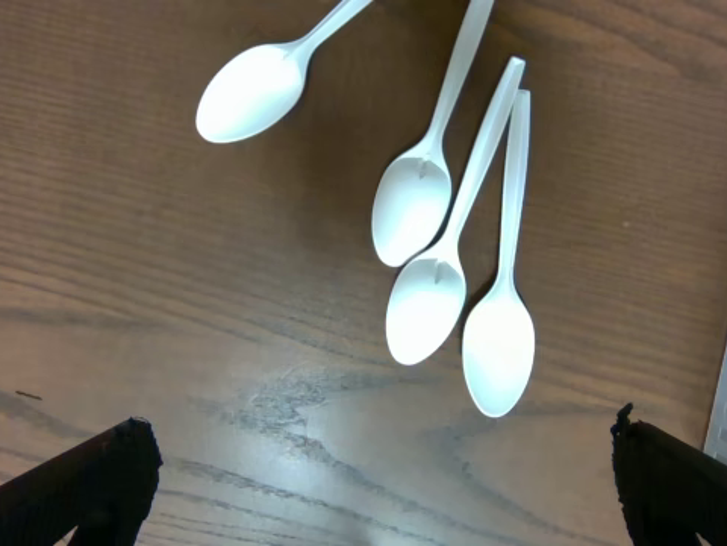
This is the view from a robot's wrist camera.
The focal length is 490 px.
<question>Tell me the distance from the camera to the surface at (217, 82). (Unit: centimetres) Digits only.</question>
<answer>24.3</answer>
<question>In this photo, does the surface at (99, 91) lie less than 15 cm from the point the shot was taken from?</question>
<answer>No</answer>
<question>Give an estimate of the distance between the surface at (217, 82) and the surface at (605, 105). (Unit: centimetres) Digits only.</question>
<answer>20.1</answer>
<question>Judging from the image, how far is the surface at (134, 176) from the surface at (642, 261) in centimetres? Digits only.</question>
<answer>27.3</answer>
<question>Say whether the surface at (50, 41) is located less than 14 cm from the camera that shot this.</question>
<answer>No</answer>
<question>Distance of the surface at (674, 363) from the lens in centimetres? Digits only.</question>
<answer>26.2</answer>
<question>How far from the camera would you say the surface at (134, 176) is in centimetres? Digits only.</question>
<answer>25.7</answer>
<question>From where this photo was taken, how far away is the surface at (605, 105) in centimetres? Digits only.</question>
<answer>25.7</answer>
